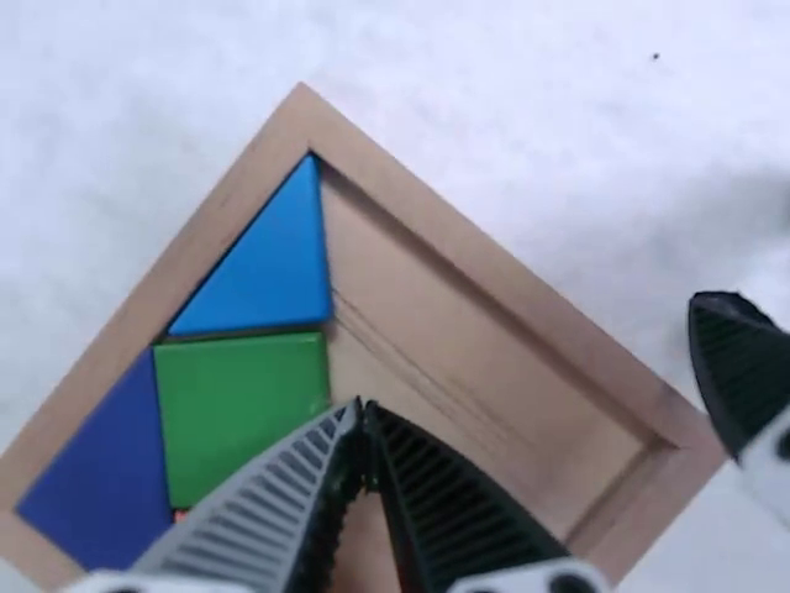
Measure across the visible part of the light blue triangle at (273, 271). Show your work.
Real size ≈ 2.7 cm
Endpoints: (237, 242), (329, 315)
Apparent size = sqrt((329 - 237)^2 + (315 - 242)^2) = 117 px
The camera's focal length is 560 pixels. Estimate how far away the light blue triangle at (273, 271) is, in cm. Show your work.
Distance = focal length * real size / apparent size = 560 * 2.7 / 117 = 12.9 cm
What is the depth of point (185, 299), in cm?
12.8
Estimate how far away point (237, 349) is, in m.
0.127
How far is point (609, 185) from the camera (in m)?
0.128
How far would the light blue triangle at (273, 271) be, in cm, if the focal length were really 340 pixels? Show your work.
Distance = focal length * real size / apparent size = 340 * 2.7 / 117 = 7.8 cm
